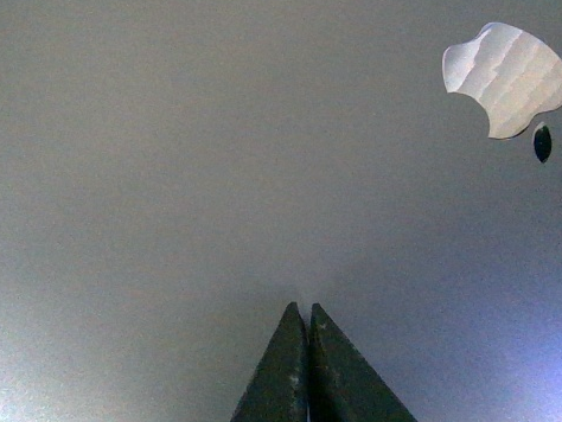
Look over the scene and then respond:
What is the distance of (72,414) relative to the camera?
0.098m

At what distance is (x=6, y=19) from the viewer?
119 millimetres

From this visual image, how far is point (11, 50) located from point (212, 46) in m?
0.051

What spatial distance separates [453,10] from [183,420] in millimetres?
115

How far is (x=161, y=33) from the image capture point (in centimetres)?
11.7

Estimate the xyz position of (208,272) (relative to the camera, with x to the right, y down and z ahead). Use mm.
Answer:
(-16, 14, 105)

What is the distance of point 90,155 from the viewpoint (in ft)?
0.361

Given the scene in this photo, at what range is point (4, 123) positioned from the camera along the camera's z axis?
0.111m

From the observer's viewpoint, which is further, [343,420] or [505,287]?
[505,287]

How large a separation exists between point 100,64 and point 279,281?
0.227 feet

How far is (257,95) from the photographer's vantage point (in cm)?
11.4

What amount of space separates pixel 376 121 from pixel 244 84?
33 millimetres

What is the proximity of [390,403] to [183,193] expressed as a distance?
0.064 m

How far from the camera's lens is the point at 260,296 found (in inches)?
4.11

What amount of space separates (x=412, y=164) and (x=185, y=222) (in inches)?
2.11

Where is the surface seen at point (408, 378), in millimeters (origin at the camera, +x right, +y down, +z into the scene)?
(27, 36, 101)

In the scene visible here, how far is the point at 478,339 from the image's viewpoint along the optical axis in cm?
10.3

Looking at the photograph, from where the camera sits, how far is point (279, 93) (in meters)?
0.114

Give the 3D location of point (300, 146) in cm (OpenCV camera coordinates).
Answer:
(0.4, -1.5, 11.2)
